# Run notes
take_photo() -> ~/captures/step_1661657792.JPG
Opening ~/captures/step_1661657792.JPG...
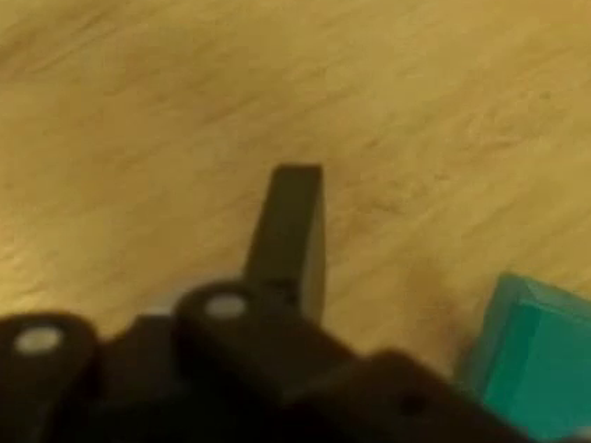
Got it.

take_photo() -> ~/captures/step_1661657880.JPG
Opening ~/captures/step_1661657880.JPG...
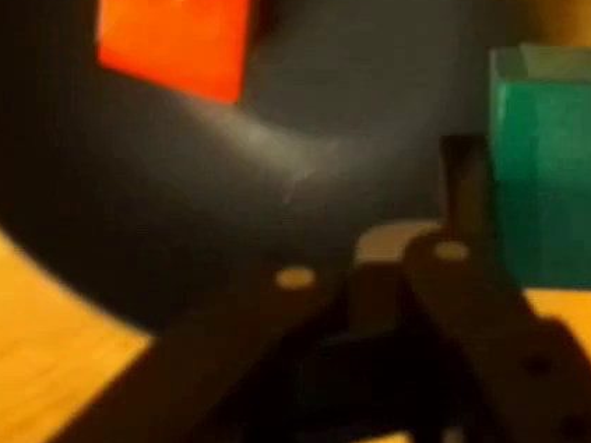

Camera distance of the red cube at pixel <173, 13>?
About 0.293 metres from the camera.
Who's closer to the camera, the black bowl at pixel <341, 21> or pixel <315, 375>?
Closer: pixel <315, 375>
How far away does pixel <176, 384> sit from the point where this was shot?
Looks like 0.103 metres.
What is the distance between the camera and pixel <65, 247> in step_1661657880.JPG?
The camera is 0.321 metres from pixel <65, 247> in step_1661657880.JPG.
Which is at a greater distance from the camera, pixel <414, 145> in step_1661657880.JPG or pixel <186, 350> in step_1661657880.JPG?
That's pixel <414, 145> in step_1661657880.JPG.
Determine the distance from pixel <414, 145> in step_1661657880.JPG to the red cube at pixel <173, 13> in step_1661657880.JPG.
My estimate is 0.082 metres.
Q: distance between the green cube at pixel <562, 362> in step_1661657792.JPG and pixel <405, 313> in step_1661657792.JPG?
About 0.046 metres apart.
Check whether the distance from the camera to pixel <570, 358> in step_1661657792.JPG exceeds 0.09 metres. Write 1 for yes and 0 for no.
1
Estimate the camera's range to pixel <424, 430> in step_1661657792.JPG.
About 0.089 metres from the camera.
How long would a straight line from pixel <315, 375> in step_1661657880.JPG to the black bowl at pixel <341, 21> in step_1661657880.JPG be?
Close to 0.201 metres.
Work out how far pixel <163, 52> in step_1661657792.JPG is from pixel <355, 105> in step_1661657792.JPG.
Just about 0.048 metres.
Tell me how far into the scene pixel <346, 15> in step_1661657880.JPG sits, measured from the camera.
0.300 metres, roughly.
